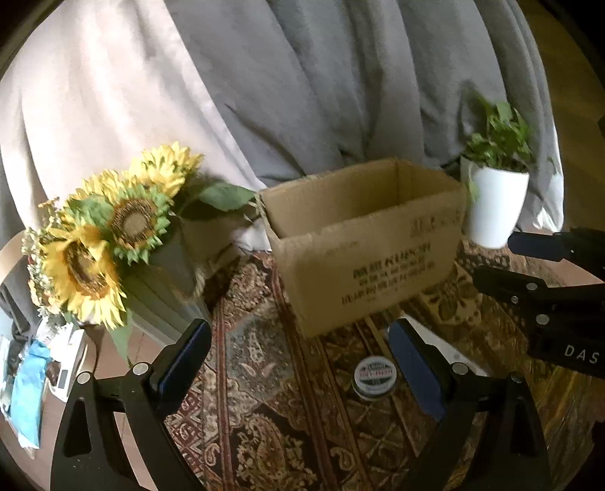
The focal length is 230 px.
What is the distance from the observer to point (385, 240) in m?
0.213

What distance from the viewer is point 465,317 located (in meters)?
0.239

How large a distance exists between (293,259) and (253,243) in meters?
0.242

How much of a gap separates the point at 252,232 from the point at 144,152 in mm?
246

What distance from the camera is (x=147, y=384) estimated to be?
6.0 cm

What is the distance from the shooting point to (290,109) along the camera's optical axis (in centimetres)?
27.5

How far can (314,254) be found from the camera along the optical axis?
0.662 ft

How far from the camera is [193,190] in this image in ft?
0.956

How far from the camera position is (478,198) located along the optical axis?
288 millimetres

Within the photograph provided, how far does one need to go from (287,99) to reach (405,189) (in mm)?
225

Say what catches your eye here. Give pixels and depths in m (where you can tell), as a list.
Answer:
- green plant (495,199): 0.261 m
- blue cloth (30,382)
- open cardboard box (362,241): 0.208 m
- small round tin (374,377): 0.201 m

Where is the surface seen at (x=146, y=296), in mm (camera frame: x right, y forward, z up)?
(-167, 212, -44)

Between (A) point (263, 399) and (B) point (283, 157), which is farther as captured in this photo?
(B) point (283, 157)

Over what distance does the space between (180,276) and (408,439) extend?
30.1cm

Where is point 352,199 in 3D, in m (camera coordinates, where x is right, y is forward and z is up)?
(0.081, 0.341, 0.086)

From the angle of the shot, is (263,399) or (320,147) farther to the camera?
(320,147)

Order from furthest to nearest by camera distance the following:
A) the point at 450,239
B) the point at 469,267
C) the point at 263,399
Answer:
the point at 469,267
the point at 450,239
the point at 263,399

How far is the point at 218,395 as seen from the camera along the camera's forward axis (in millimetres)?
230
